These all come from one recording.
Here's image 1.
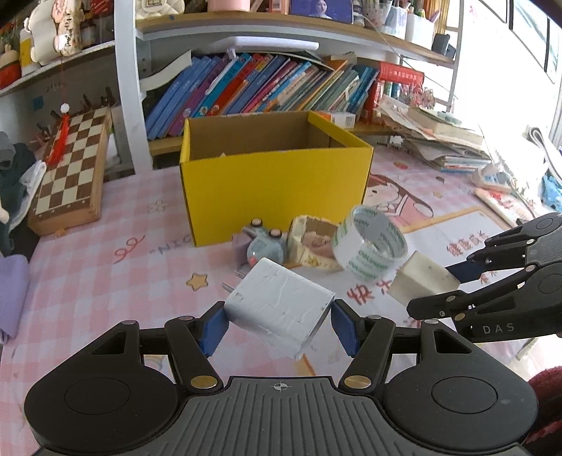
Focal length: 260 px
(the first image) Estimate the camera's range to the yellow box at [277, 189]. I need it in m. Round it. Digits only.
0.31

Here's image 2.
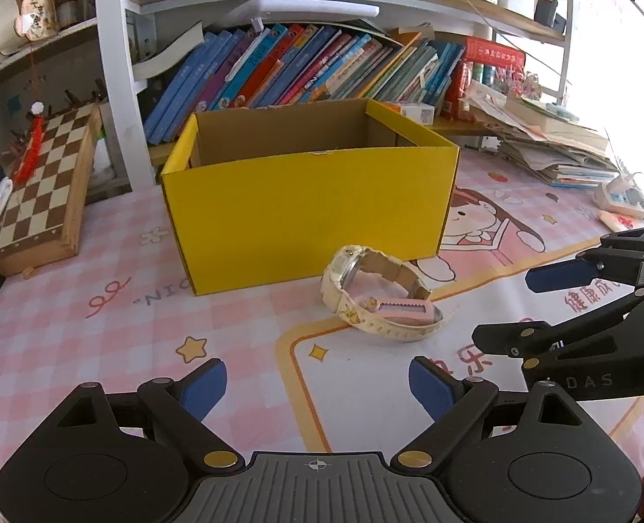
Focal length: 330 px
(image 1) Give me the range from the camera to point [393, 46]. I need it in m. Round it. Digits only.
0.59

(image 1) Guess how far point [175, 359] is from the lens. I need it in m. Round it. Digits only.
0.07

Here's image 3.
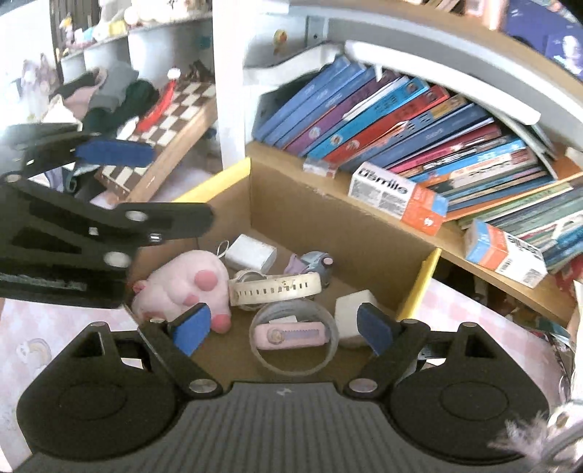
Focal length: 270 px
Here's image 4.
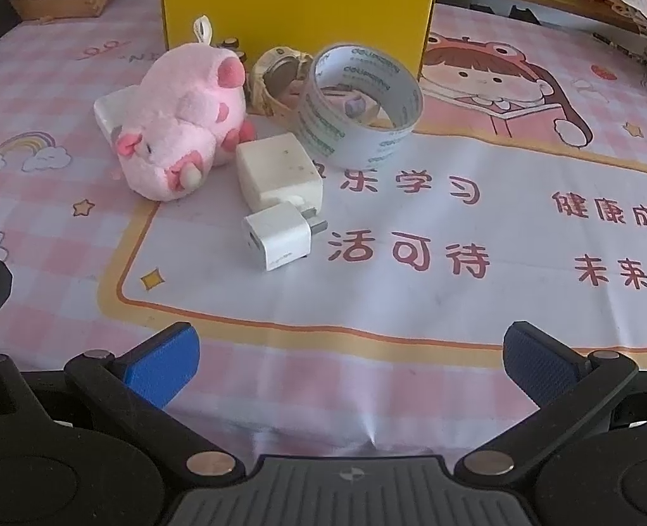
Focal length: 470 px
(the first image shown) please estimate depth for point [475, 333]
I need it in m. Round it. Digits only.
0.11

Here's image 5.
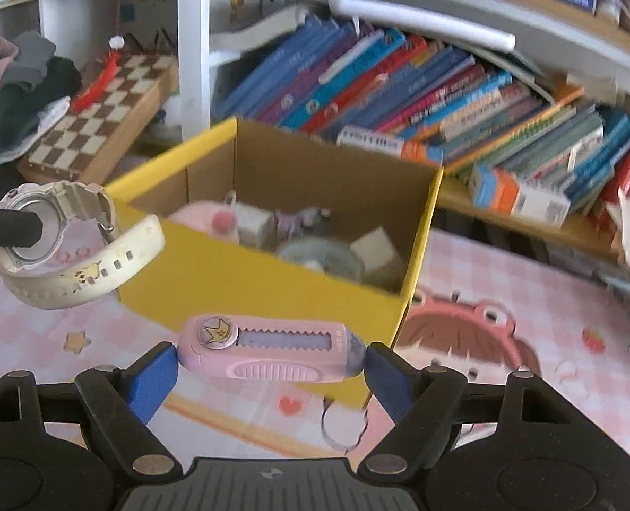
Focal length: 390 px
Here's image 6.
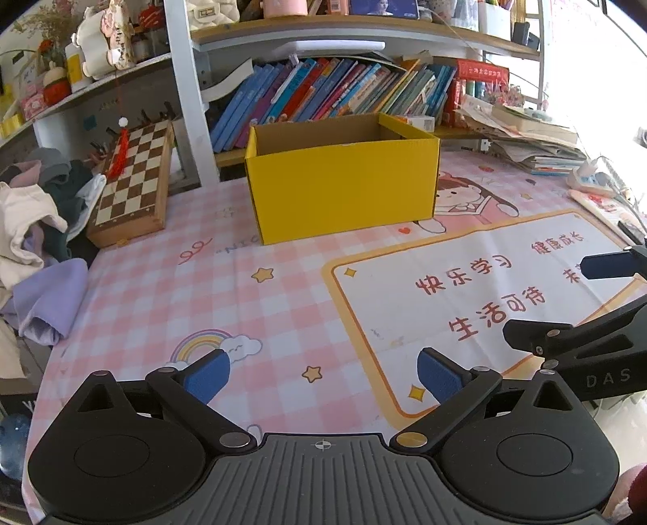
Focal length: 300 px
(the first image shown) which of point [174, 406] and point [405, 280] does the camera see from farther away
point [405, 280]

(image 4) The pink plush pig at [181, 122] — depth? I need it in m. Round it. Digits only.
0.26

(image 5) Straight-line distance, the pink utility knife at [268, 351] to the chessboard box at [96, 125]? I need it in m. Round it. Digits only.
0.49

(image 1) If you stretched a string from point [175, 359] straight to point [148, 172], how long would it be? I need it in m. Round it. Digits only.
0.53

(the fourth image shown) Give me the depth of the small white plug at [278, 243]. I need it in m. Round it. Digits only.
0.25

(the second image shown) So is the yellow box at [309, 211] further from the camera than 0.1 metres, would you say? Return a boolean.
True

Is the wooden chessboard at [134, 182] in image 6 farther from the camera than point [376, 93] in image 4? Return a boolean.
True

